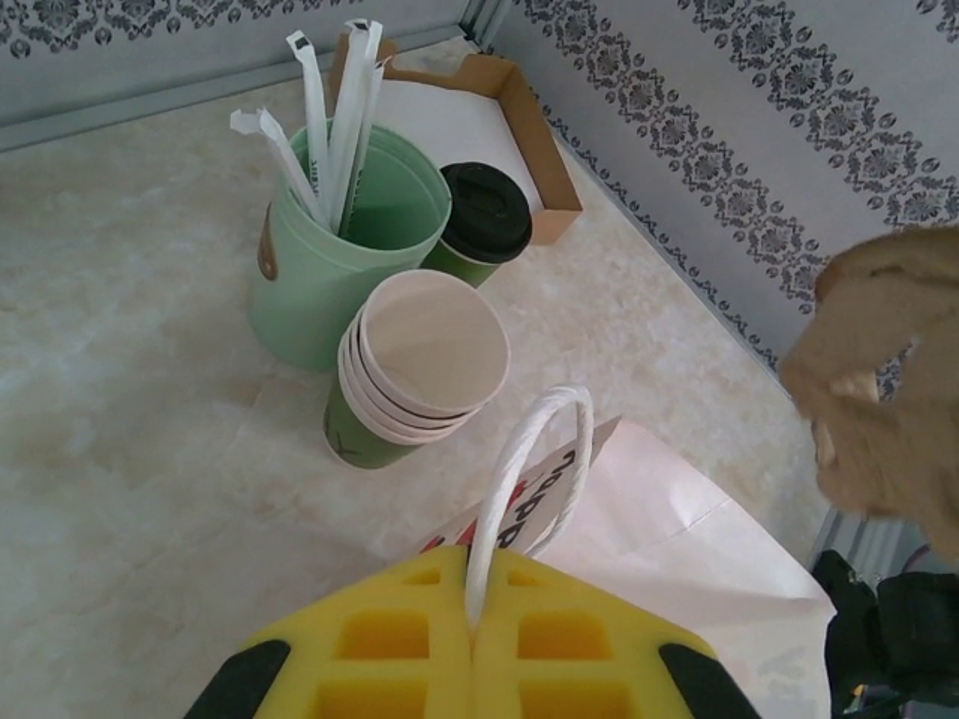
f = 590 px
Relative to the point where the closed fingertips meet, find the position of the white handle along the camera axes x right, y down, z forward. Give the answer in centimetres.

0.2, -1.2, -1.2

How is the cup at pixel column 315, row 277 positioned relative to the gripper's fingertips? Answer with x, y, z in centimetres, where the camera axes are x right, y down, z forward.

-9.4, -8.7, 26.3

